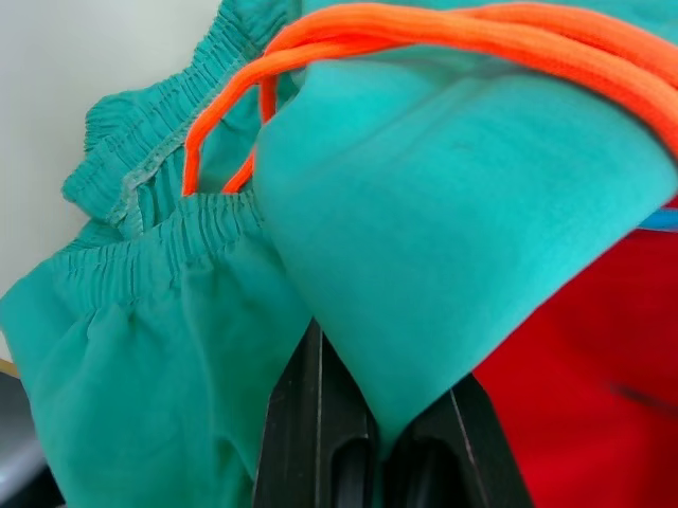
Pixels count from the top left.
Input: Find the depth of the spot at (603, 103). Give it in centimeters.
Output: 6.0cm
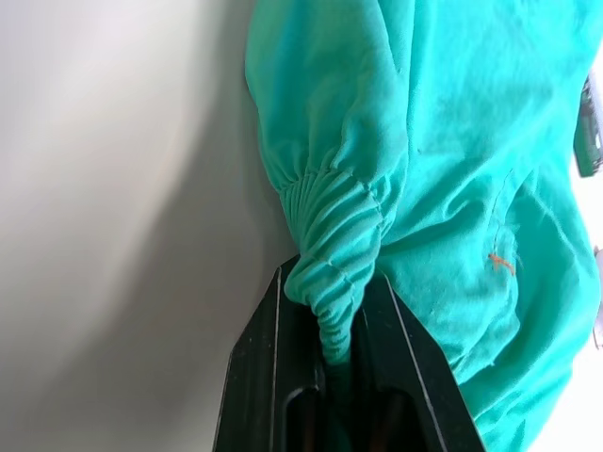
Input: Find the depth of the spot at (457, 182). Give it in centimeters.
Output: 10.7cm
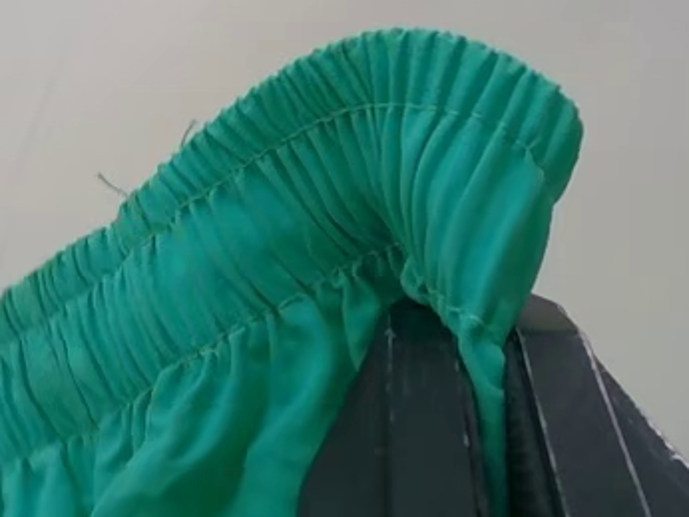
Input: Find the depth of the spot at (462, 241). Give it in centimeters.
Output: 7.8cm
